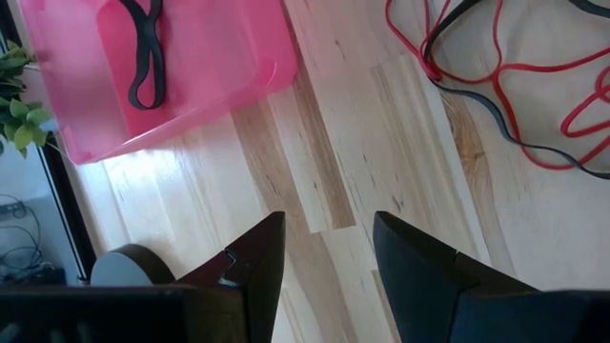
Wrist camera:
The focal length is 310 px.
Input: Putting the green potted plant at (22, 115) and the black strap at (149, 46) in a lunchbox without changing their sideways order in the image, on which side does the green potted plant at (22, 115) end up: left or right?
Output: left
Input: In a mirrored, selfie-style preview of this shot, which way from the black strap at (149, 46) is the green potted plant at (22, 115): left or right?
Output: right
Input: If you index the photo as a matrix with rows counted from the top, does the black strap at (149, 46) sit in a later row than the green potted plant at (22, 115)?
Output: no
